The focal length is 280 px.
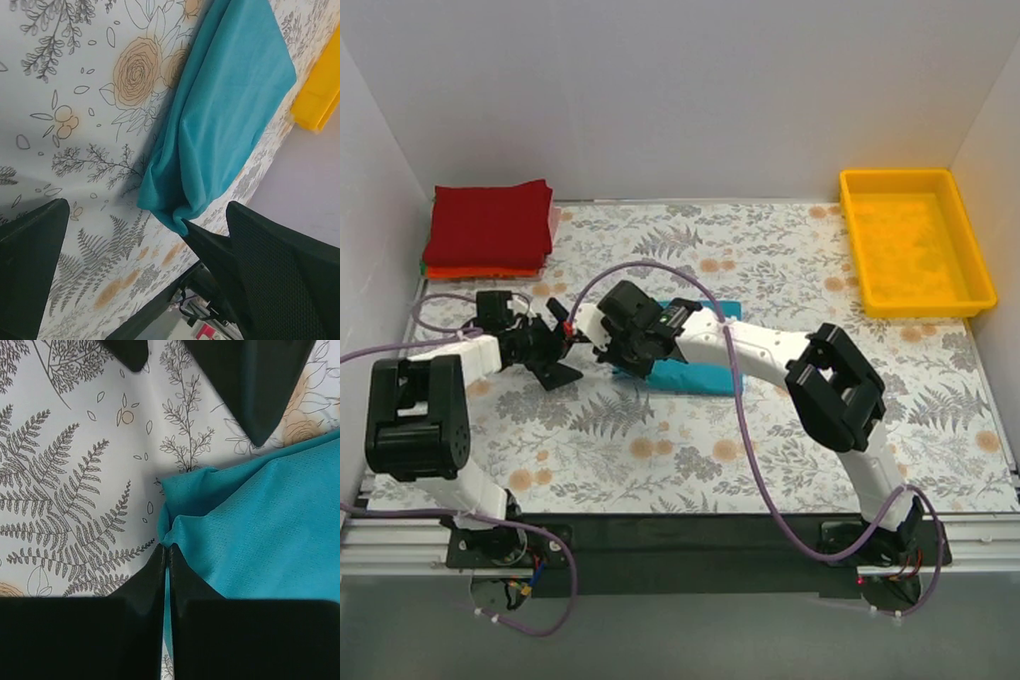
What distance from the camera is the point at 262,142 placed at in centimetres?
55.1

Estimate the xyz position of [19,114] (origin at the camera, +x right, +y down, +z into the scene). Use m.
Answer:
(-0.061, -0.023, 0.108)

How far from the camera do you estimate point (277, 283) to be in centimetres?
9.3

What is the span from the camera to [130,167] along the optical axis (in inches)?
7.84

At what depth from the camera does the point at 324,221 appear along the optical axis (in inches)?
31.80

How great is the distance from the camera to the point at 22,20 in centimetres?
9.2

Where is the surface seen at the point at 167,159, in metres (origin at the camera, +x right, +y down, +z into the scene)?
(-0.003, -0.007, 0.196)

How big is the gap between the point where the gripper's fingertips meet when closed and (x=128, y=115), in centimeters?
5.6

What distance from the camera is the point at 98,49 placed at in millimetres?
124

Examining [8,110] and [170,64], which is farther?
[170,64]

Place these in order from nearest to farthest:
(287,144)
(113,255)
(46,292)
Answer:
(46,292)
(113,255)
(287,144)

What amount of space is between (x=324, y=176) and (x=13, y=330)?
2.807 feet

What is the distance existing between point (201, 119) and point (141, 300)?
1.076 ft

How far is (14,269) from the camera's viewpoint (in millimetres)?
89

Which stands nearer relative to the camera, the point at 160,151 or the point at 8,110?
the point at 8,110

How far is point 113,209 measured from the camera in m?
0.210

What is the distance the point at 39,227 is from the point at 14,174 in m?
0.029

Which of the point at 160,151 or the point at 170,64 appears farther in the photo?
the point at 160,151

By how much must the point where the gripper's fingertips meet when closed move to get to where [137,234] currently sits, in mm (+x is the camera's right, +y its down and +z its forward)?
(-19, 45, 125)

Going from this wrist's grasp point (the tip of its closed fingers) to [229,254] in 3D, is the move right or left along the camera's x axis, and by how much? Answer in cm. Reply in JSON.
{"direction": "right", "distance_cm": 5.4}

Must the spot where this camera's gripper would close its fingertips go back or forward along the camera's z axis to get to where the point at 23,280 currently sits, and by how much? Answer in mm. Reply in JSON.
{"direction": "back", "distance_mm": 53}

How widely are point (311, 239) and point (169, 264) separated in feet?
1.237

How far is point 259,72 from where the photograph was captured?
0.258m

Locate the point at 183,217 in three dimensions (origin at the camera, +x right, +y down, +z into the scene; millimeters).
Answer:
(11, 38, 220)

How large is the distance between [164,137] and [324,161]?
729mm

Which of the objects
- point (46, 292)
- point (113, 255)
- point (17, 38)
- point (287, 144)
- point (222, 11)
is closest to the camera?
point (17, 38)
